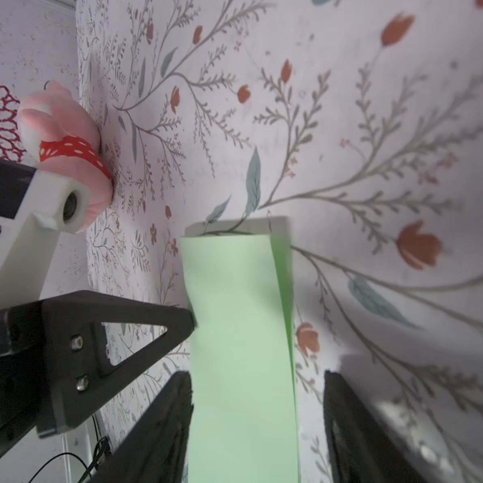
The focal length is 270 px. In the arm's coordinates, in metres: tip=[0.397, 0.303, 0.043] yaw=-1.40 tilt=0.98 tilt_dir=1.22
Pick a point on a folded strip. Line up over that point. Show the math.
Folded strip: at (237, 311)
Going straight down, the gripper lands at: (302, 365)
Error right in the picture: about -0.044 m
Error up in the picture: about 0.010 m
Picture right, in the arm's axes = (cos(yaw), sin(yaw)) = (cos(-1.40), sin(-1.40)) = (0.170, -0.985)
Picture up, in the arm's axes = (-sin(yaw), cos(yaw)) = (0.985, 0.170)
Move = error right * picture right + error up * picture up = -0.044 * (0.170, -0.985) + 0.010 * (0.985, 0.170) = (0.002, 0.045) m
Target = tip + move = (0.397, 0.303) + (0.002, 0.045) = (0.399, 0.348) m
Distance to move = sqrt(0.002^2 + 0.045^2) = 0.045 m
Lined up already (within 0.02 m)? 0.045 >= 0.02, so no
